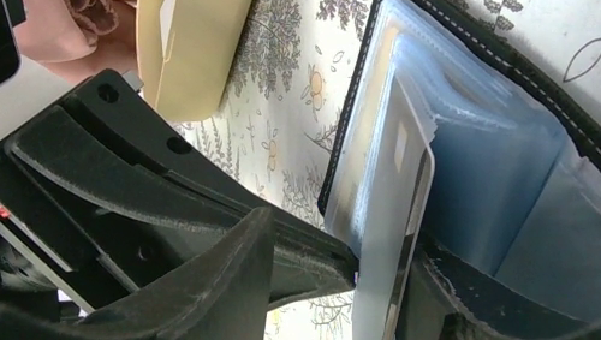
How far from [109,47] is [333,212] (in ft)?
1.449

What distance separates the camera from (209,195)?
7.27 inches

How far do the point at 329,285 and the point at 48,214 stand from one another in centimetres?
10.0

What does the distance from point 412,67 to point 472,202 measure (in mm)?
38

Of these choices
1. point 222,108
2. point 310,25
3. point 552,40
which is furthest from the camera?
point 222,108

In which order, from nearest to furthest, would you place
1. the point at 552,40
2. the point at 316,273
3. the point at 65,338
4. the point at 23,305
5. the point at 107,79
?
the point at 65,338, the point at 552,40, the point at 316,273, the point at 107,79, the point at 23,305

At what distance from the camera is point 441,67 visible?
0.417ft

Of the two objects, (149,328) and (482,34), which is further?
(482,34)

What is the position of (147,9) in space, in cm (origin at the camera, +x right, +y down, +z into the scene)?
(-10.7, -11.3, 36.9)

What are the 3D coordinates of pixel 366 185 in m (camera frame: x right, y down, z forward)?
(0.020, 0.005, 0.156)

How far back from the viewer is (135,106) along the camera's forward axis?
7.83 inches

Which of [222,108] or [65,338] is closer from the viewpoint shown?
[65,338]

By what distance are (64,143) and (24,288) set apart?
12.4cm

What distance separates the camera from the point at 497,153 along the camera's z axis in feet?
0.368

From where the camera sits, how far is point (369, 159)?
0.153 metres

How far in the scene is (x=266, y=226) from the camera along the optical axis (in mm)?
132

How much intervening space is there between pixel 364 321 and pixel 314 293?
0.031 m

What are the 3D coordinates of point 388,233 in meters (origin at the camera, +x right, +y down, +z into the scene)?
(0.022, 0.016, 0.131)

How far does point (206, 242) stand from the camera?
7.24 inches

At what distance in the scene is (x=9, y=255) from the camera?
24.1 centimetres

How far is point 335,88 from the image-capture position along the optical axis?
0.204 m

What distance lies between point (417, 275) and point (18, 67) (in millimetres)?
176

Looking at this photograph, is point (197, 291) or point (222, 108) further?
point (222, 108)
